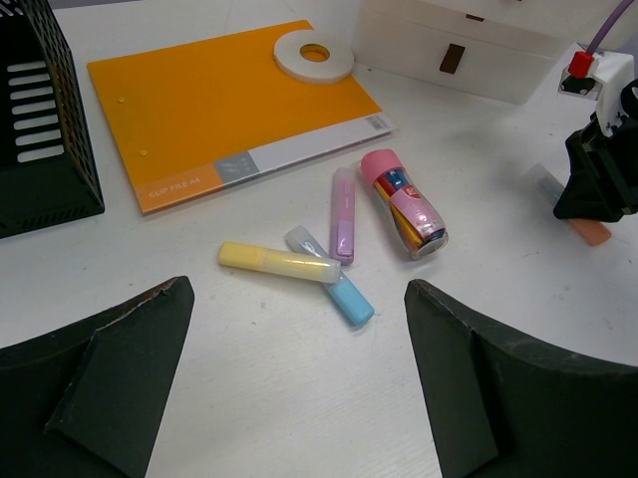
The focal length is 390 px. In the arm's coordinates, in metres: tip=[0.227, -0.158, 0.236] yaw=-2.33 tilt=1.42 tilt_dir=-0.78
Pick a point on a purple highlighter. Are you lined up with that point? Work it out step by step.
Purple highlighter: at (342, 233)
Spot straight below the gripper: (267, 389)
Error right in the image ≈ 0.066 m
Error up in the image ≈ 0.152 m
Image right, in the arm's axes = (cos(yaw), sin(yaw)) = (cos(-2.33), sin(-2.33)) = (-0.688, -0.725)
Image up, in the arm's axes = (-sin(yaw), cos(yaw)) = (0.725, -0.688)
Move = error right × image right + error up × image up = 0.066 × (-0.688, -0.725) + 0.152 × (0.725, -0.688) = (0.065, -0.152) m
New position = tip + move = (0.227, -0.158) + (0.065, -0.152) = (0.292, -0.310) m
Length of the move = √(0.065² + (-0.152)²) = 0.165 m
Lined up (within 0.02 m)? 0.165 ≥ 0.02, so no
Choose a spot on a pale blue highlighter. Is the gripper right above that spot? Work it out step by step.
Pale blue highlighter: at (353, 304)
Spot straight below the gripper: (267, 389)
Error right in the image ≈ 0.074 m
Error up in the image ≈ 0.076 m
Image right, in the arm's axes = (cos(yaw), sin(yaw)) = (cos(-2.33), sin(-2.33)) = (-0.688, -0.725)
Image up, in the arm's axes = (-sin(yaw), cos(yaw)) = (0.725, -0.688)
Move = error right × image right + error up × image up = 0.074 × (-0.688, -0.725) + 0.076 × (0.725, -0.688) = (0.004, -0.106) m
New position = tip + move = (0.227, -0.158) + (0.004, -0.106) = (0.231, -0.264) m
Length of the move = √(0.004² + (-0.106)²) = 0.106 m
Lined up (within 0.02 m)? 0.106 ≥ 0.02, so no
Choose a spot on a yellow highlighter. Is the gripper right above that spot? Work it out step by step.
Yellow highlighter: at (244, 256)
Spot straight below the gripper: (267, 389)
Error right in the image ≈ -0.031 m
Error up in the image ≈ 0.117 m
Image right, in the arm's axes = (cos(yaw), sin(yaw)) = (cos(-2.33), sin(-2.33)) = (-0.688, -0.725)
Image up, in the arm's axes = (-sin(yaw), cos(yaw)) = (0.725, -0.688)
Move = error right × image right + error up × image up = -0.031 × (-0.688, -0.725) + 0.117 × (0.725, -0.688) = (0.106, -0.058) m
New position = tip + move = (0.227, -0.158) + (0.106, -0.058) = (0.333, -0.216) m
Length of the move = √(0.106² + (-0.058)²) = 0.121 m
Lined up (within 0.02 m)? 0.121 ≥ 0.02, so no
